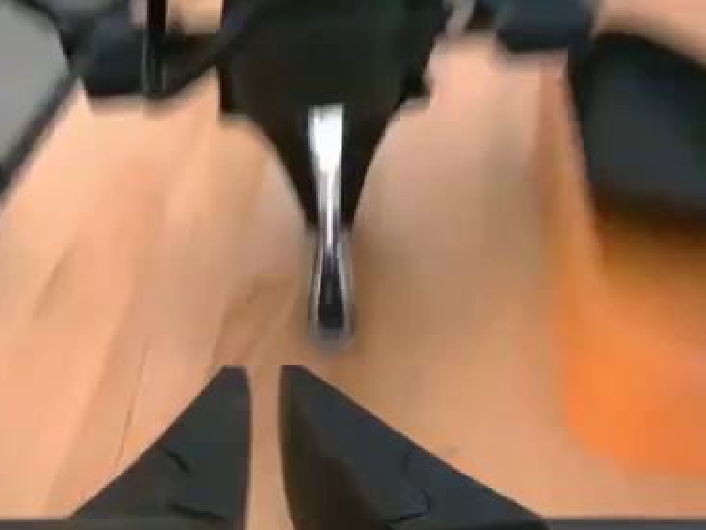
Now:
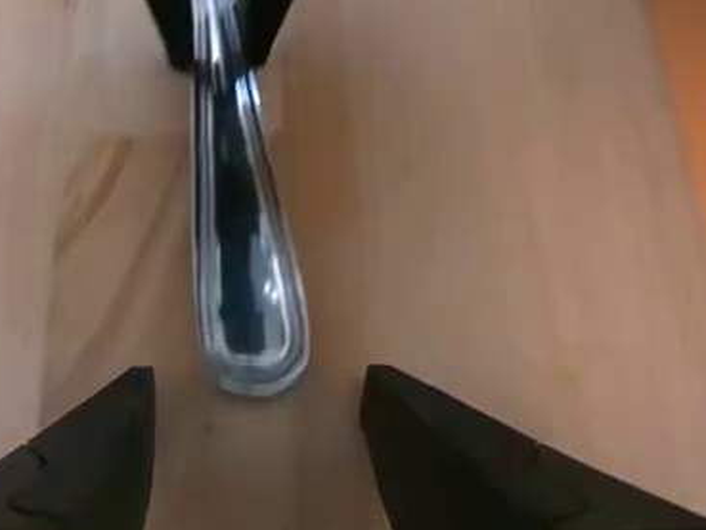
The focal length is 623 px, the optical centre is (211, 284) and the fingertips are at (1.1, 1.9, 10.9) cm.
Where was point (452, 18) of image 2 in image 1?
[449, 235]
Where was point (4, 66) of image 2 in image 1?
[212, 244]
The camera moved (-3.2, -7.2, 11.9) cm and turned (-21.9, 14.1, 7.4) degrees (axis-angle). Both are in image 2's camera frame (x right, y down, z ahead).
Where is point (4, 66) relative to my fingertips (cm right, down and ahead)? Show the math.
Same point in image 1: (212, 244)
Lens distortion: small
Without the rotation = (212, 244) rotated by (21.9, -14.1, -7.4) degrees = (22, -10)
Disparity in y = -10 − 66 = -76 px
Pixels from centre = -10 − 284 = -294 px
Depth = (focal length × move down − pixels from centre × move ahead) / disparity = (623 × (-7.2) − (-294) × 11.9) / (-76) = (-4485.6 − (-3498.6)) / (-76) = -987 / (-76) = 13.0 cm
Right of the camera = (x − centre x) × depth / focal length = (4 − 211) × 13.0 / 623 = -4.3 cm
Down from the camera = (y − centre y) × depth / focal length = (66 − 284) × 13.0 / 623 = -4.5 cm
From the fingertips = (right, down, depth) − fingertips = (-4.3, -4.5, 13.0) − (1.1, 1.9, 10.9) = (-5.4, -6.4, 2.1) cm
Between the fingers? no
